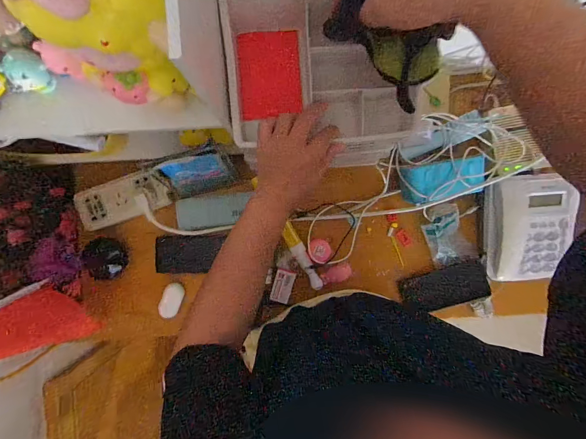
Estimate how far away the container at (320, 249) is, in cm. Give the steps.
Endpoints: (320, 238), (320, 263)
Actual span ≈ 5.0 cm
Span in pixels = 263 - 238 = 25 px
Focal length ≈ 300 px
Depth = focal length · actual span / span in pixels = 300 · 5.0 / 25 = 60.0 cm
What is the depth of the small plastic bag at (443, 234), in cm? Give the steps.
Endpoints: (442, 203), (441, 264)
Actual span ≈ 12.0 cm
Span in pixels = √((442 - 441)² + (264 - 203)²) = 61 px
Depth = focal length · actual span / span in pixels = 300 · 12.0 / 61 = 59.0 cm
